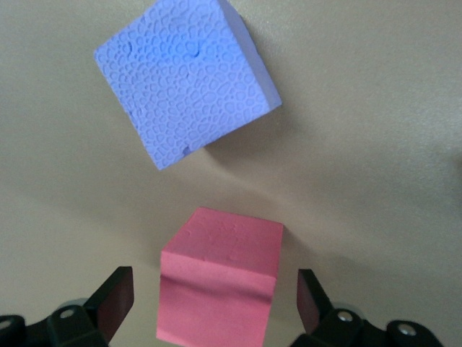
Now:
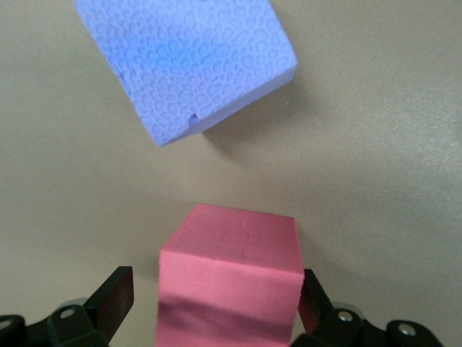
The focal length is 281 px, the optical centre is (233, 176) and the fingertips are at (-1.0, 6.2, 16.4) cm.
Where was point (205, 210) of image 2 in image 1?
[204, 213]
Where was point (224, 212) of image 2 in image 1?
[220, 216]
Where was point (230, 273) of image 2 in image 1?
[216, 273]
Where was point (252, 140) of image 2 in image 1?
[246, 154]
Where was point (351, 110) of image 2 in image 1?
[335, 132]
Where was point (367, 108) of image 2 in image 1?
[350, 130]
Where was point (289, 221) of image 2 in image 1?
[276, 226]
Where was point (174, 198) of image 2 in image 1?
[179, 201]
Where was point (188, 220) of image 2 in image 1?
[188, 223]
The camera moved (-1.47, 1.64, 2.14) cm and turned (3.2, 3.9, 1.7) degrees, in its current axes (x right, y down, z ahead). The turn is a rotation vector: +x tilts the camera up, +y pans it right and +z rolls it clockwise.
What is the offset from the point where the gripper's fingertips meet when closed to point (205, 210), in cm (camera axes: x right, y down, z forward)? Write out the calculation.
In image 1: (204, 213)
Lens distortion: small
Without the rotation = (204, 213) rotated by (-3.2, -3.9, -1.7) degrees = (186, 231)
Parallax in y = 231 − 210 = 21 px
Pixels from centre = 231 − 176 = 55 px
Depth = (focal length × move down − pixels from centre × move ahead) / parallax = (281 × 1.64 − 55 × 2.14) / 21 = (460.84 − 117.7) / 21 = 343.14 / 21 = 16.3 cm
Right of the camera = (x − centre x) × depth / focal length = (205 − 233) × 16.3 / 281 = -1.6 cm
Down from the camera = (y − centre y) × depth / focal length = (210 − 176) × 16.3 / 281 = 2.0 cm
Offset = (right, down, depth) − fingertips = (-1.6, 2.0, 16.3) − (-1.0, 6.2, 16.4) = (-0.6, -4.2, -0.1) cm
Between the fingers? no
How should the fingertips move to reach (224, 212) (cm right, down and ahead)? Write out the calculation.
In image 1: (220, 216)
Lens distortion: small
Without the rotation = (220, 216) rotated by (-3.2, -3.9, -1.7) degrees = (202, 233)
Parallax in x = 202 − 224 = -22 px
Pixels from centre = 202 − 233 = -31 px
Depth = (focal length × move right − pixels from centre × move ahead) / parallax = (281 × (-1.47) − (-31) × 2.14) / (-22) = (-413.07 − (-66.34)) / (-22) = -346.73 / (-22) = 15.8 cm
Right of the camera = (x − centre x) × depth / focal length = (224 − 233) × 15.8 / 281 = -0.5 cm
Down from the camera = (y − centre y) × depth / focal length = (212 − 176) × 15.8 / 281 = 2.0 cm
Offset = (right, down, depth) − fingertips = (-0.5, 2.0, 15.8) − (-1.0, 6.2, 16.4) = (0.5, -4.2, -0.6) cm
Between the fingers? no
